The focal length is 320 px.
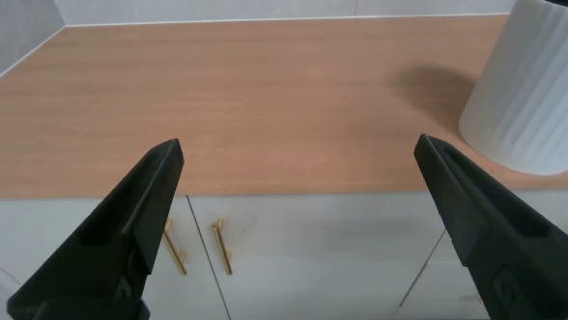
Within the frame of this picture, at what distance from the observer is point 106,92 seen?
578 millimetres

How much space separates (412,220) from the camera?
48.0 centimetres

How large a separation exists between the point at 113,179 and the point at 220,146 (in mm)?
151

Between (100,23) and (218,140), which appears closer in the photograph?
(218,140)

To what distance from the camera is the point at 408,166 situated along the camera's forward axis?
17.02 inches

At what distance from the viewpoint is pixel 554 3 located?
1.046 feet

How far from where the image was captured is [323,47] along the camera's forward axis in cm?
71.8

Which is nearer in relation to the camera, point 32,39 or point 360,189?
point 360,189

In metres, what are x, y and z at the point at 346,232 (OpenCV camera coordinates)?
(0.097, 0.114, 0.495)

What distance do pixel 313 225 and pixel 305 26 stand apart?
56.5 centimetres

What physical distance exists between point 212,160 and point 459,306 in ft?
2.535

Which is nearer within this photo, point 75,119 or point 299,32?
point 75,119

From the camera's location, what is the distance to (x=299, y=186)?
1.337 feet

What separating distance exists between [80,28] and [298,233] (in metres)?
0.805

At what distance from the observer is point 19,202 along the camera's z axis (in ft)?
1.319

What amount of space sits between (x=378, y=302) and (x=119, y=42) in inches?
35.02

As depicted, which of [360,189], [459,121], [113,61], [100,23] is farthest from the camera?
[100,23]

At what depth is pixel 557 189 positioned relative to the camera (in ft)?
1.419

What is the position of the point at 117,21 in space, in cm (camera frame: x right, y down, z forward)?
(-45.3, -37.5, 83.3)

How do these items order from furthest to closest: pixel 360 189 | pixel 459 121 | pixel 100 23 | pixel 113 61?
pixel 100 23 > pixel 113 61 > pixel 459 121 > pixel 360 189

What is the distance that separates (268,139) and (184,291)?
1.350 ft

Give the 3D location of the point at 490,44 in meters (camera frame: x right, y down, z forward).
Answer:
(0.476, -0.266, 0.729)

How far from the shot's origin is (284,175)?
42.0cm
